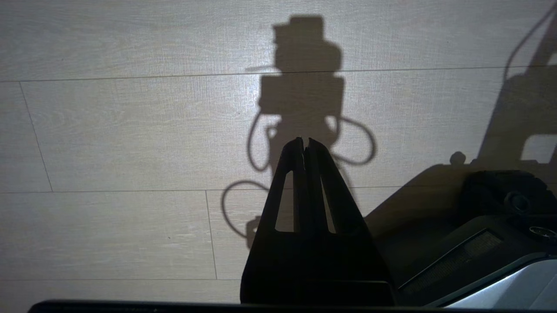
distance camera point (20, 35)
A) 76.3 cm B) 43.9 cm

B) 43.9 cm

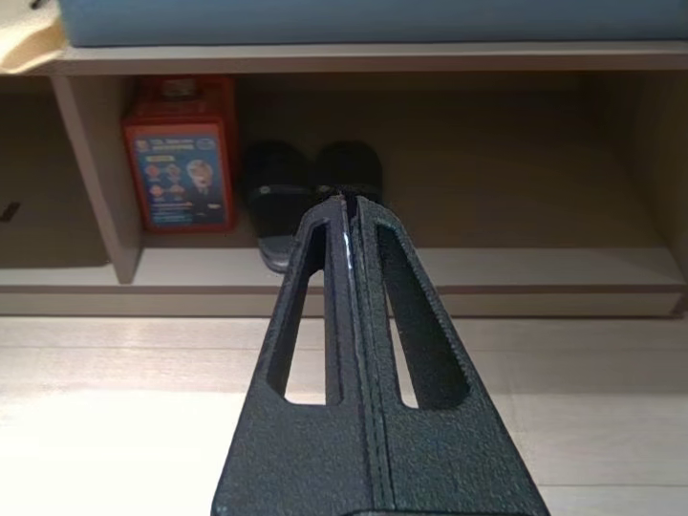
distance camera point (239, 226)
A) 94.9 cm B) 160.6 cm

A) 94.9 cm

